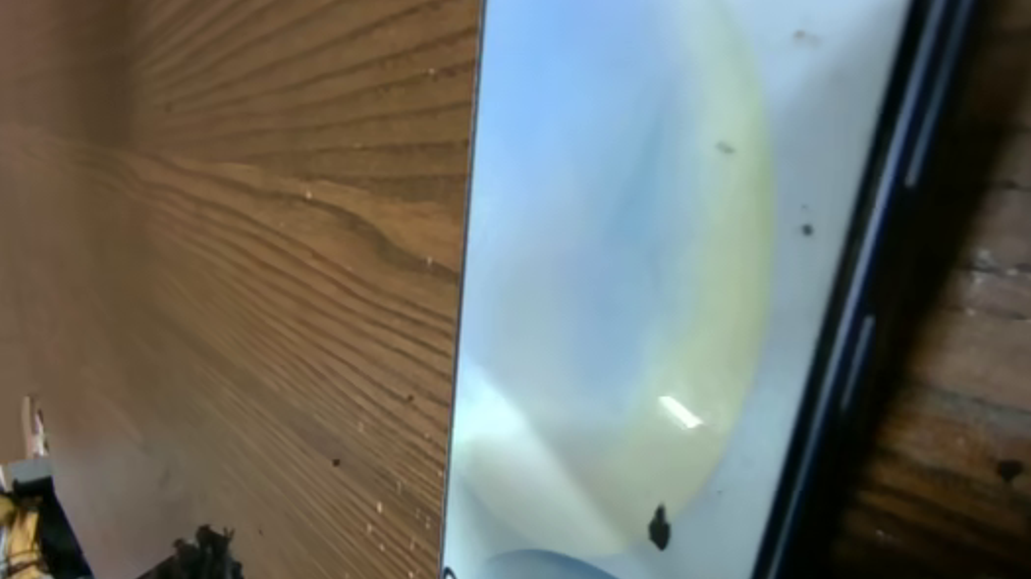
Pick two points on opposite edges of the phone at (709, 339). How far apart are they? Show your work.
Actual span ≈ 6.6 cm
Endpoints: (460, 320), (873, 352)
Span in the image = √((873 - 460)² + (352 - 320)²) = 414 px
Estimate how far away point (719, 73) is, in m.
0.076
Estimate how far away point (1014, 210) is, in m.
0.065
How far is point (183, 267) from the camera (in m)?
0.261
